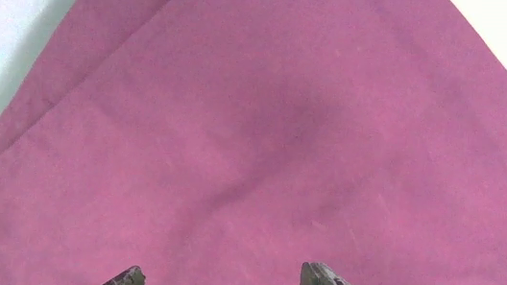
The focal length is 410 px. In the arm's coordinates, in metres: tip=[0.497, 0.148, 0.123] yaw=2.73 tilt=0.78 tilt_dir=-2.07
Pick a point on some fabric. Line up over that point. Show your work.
Fabric: pixel (304, 125)
Going straight down, the gripper lands at: (219, 229)
Gap right in the picture ≈ 0.052 m
Gap up in the picture ≈ 0.064 m
Picture right, in the arm's axes = (cos(yaw), sin(yaw)) = (cos(2.73), sin(2.73)) = (-0.916, 0.400)
Picture up, in the arm's axes = (-sin(yaw), cos(yaw)) = (-0.400, -0.916)
Move = gap right × picture right + gap up × picture up = 0.052 × (-0.916, 0.400) + 0.064 × (-0.400, -0.916) = (-0.073, -0.038) m
Goal = tip + move = (0.497, 0.148) + (-0.073, -0.038) = (0.424, 0.110) m
Length of the move = √((-0.073)² + (-0.038)²) = 0.082 m
Lined up before moving (within 0.02 m)? 0.082 ≥ 0.02, so no
